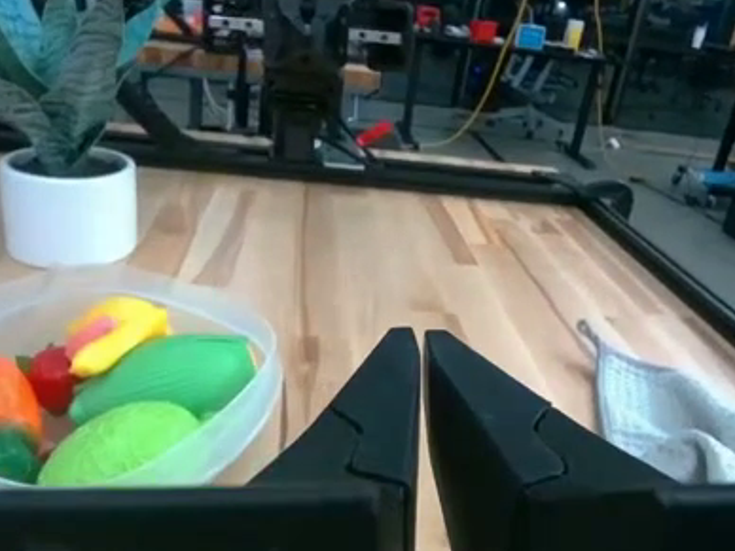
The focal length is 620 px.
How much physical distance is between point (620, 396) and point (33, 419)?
0.345m

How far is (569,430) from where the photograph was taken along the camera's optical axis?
0.232ft

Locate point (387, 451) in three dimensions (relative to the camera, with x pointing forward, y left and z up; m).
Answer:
(0.065, -0.002, -0.018)

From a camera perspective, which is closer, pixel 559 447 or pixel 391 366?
pixel 559 447

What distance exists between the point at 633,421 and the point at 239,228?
379 millimetres

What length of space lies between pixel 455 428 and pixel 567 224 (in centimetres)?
66.9

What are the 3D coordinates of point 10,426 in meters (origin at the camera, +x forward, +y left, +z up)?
(0.270, 0.154, -0.065)

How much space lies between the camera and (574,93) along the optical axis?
4.687 metres

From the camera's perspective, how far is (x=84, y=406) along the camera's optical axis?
0.956ft

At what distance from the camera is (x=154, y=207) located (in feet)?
1.997

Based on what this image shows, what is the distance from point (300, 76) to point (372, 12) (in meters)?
0.169

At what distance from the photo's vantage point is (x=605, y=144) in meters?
4.864

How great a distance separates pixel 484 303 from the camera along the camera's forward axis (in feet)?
1.677

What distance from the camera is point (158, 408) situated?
0.287m

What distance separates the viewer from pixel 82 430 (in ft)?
0.876

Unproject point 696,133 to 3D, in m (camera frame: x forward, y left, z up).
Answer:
(4.747, -2.576, 1.113)

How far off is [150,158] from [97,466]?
20.97 inches

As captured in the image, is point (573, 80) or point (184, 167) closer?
point (184, 167)

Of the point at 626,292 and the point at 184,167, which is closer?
the point at 626,292

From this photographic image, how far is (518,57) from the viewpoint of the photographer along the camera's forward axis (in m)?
4.419

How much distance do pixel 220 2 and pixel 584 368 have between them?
1.405 ft

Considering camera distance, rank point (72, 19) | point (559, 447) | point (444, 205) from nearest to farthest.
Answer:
1. point (559, 447)
2. point (72, 19)
3. point (444, 205)

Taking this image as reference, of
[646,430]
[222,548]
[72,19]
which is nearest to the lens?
[222,548]
